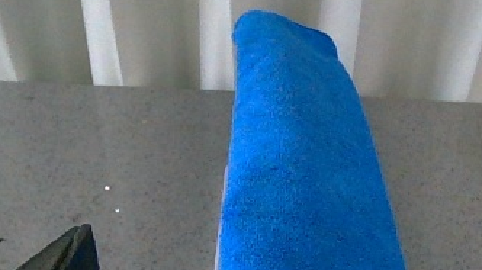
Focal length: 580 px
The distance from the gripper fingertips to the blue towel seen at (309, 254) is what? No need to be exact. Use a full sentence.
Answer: The blue towel seen at (309, 254) lies roughly 206 millimetres from the fingertips.
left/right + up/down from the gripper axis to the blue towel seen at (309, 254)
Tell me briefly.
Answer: Shift 11 millimetres to the right and 138 millimetres down.
